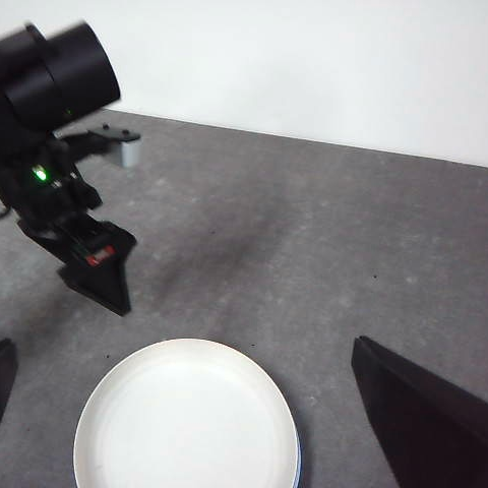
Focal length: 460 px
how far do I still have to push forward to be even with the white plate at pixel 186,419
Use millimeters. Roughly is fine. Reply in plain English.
Roughly 258mm.
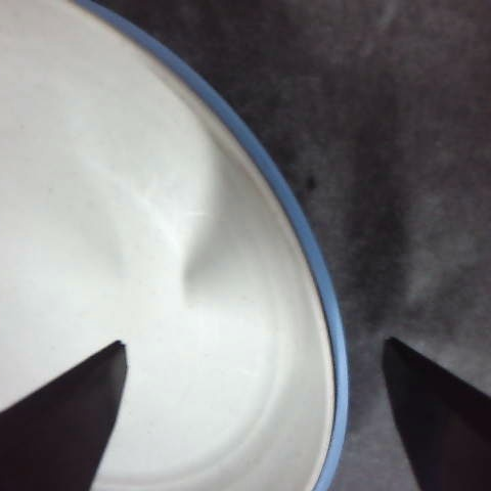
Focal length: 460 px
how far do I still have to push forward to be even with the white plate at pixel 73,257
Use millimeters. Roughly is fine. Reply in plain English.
Roughly 40mm.
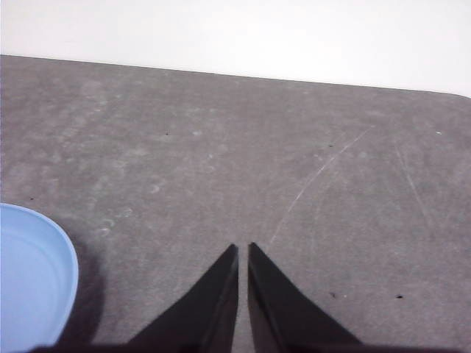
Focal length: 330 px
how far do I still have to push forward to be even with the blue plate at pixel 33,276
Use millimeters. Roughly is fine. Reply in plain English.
Roughly 93mm.
